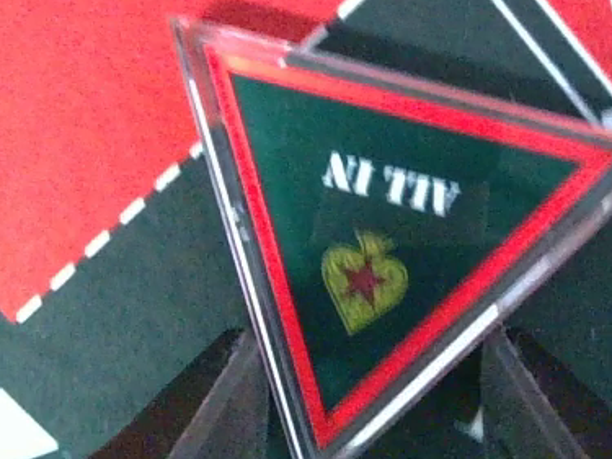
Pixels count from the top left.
[request] How much do the fingers need to go left or right to get in line with the triangular token at (395, 208)?
[reply] Right 0.3 cm
[request] Is the triangular token at (395, 208) higher or lower than the gripper's aim point in the wrist camera, and by what distance?
[reply] Up 2.2 cm
[request] Along the line the hand is pointing, how far ahead of the fingertips does the triangular token at (395, 208) lie?
[reply] 0.9 cm
